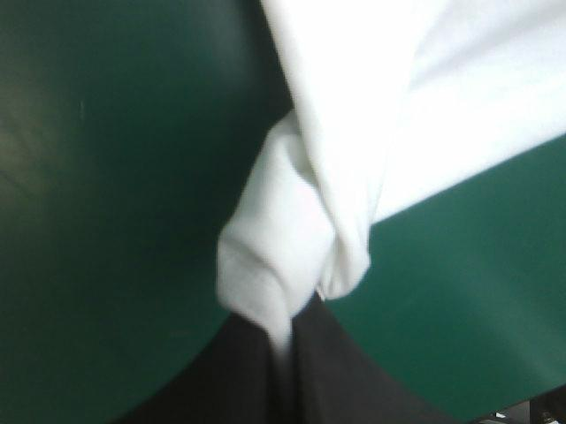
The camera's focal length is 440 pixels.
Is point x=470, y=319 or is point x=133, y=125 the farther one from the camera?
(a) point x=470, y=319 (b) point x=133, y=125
a
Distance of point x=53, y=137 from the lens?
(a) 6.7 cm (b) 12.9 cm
b
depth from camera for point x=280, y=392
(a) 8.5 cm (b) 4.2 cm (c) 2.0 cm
a
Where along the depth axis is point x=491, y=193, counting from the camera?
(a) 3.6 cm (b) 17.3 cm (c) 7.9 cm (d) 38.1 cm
b
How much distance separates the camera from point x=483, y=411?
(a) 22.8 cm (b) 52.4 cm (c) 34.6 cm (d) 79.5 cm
a
